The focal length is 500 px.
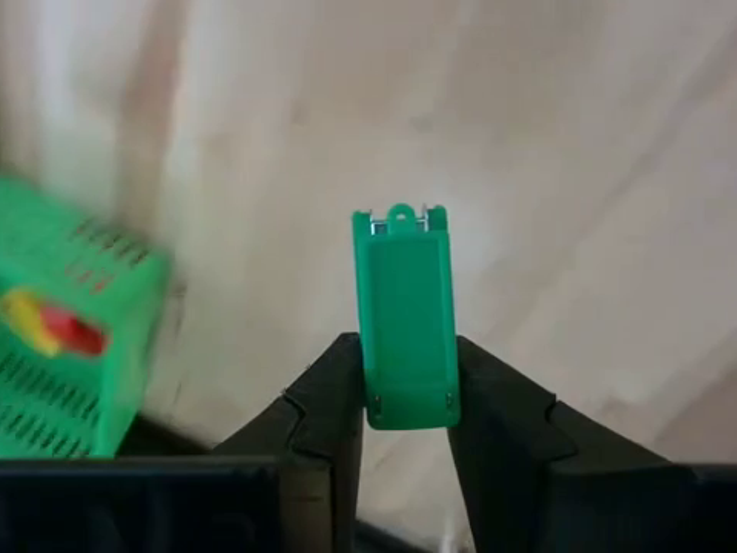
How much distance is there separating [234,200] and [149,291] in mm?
57

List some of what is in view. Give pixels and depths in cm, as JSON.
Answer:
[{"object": "green basket", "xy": [6, 314], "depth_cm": 25.7}, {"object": "green stapler", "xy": [404, 300], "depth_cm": 8.1}]

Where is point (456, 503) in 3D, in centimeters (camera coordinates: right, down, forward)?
(4.9, 12.7, 27.6)

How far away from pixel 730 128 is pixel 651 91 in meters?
0.026

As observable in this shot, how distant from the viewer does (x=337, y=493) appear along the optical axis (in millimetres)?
66

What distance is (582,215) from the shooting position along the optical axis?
0.172 metres

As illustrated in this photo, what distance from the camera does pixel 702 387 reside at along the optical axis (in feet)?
0.646

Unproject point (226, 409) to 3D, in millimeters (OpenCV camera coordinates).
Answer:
(-81, 76, 282)

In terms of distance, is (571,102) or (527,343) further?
(527,343)

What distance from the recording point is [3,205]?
0.674 feet

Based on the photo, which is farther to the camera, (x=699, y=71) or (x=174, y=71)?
(x=174, y=71)

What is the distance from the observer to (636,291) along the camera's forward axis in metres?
0.182

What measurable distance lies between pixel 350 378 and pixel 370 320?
0.011 metres

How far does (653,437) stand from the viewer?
0.711 feet

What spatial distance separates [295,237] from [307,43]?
0.245 ft

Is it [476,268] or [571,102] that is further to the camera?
[476,268]

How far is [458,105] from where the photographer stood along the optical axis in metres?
0.162

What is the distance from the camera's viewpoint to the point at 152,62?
0.590 feet
